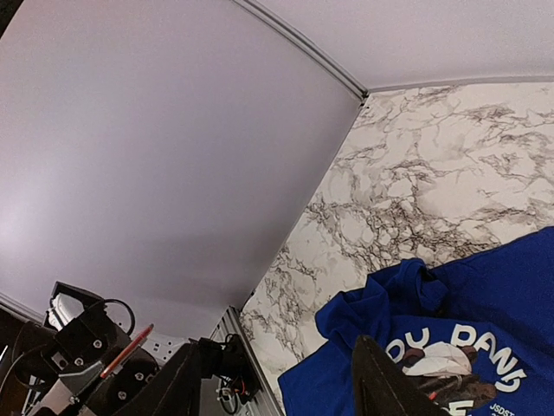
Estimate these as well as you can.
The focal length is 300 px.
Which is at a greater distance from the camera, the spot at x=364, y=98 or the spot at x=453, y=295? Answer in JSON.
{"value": "spot at x=364, y=98"}
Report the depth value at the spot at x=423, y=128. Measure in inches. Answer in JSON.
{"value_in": 20.2}
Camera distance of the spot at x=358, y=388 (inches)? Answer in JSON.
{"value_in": 3.4}
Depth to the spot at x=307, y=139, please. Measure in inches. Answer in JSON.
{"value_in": 31.5}
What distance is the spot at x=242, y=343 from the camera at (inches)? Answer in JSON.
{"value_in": 26.5}
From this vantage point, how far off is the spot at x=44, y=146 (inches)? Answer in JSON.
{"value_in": 22.4}
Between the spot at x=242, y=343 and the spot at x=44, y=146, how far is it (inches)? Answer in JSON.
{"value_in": 26.9}
